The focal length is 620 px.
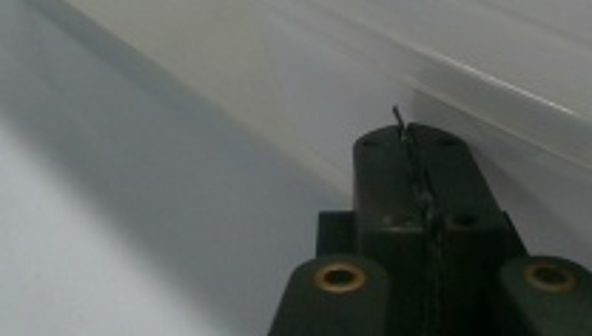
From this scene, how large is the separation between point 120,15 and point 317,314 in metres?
0.165

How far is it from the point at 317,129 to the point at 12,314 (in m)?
0.091

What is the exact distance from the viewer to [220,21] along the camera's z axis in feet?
0.644

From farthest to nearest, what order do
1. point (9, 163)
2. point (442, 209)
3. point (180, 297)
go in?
point (9, 163) → point (180, 297) → point (442, 209)

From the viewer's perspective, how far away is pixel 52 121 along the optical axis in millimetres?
205

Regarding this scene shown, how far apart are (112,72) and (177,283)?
0.086 meters

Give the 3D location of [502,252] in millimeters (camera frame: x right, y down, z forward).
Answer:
(26, 11, 77)

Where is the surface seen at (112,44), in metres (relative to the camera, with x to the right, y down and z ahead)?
(-0.059, -0.041, 0.206)

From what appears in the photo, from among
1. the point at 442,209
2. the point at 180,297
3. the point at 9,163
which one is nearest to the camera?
the point at 442,209

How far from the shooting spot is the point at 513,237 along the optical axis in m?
0.080

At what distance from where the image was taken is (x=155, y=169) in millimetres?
187

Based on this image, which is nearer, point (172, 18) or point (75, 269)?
point (75, 269)

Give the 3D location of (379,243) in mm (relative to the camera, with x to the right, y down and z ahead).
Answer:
(11, 10, 79)

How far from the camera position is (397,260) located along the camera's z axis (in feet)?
0.260

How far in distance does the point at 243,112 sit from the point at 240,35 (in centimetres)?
3.1

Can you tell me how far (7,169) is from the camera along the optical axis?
197 millimetres

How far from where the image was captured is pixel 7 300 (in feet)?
0.557

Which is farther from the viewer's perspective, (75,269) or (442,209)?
(75,269)

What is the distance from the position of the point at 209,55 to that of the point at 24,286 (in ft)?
0.265

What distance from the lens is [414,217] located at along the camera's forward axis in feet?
0.266

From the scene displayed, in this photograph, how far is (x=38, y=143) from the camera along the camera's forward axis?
0.657ft

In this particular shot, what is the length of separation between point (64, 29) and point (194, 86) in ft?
0.259
